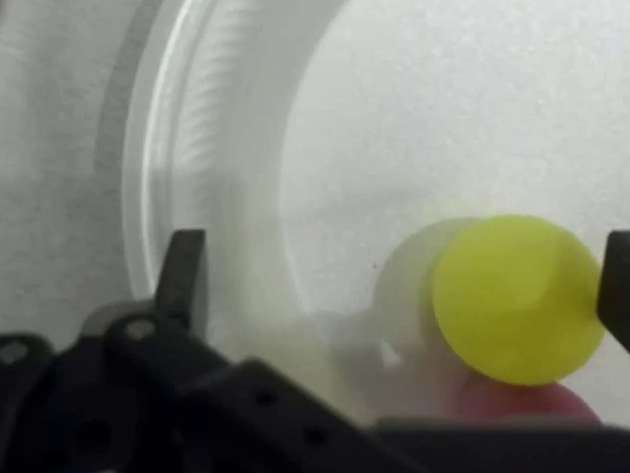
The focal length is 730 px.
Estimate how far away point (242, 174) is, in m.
0.194
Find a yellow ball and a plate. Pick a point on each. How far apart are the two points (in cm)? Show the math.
Yellow ball: pixel (514, 271), depth: about 17.8 cm
Plate: pixel (527, 6), depth: about 19.2 cm
Difference across the image: about 6.8 cm
Depth difference = 19.2 - 17.8 = 1.4 cm
Total distance = sqrt(difference across the image^2 + depth difference^2) = sqrt(6.8^2 + 1.4^2) = 6.9 cm
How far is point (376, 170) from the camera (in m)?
0.197
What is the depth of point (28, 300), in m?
0.203
